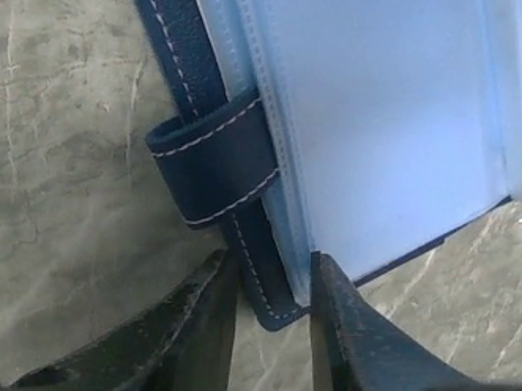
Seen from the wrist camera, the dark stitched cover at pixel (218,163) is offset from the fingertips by 17 mm to the left.
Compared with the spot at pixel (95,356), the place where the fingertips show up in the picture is higher.
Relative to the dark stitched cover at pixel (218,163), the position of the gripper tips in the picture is lower.
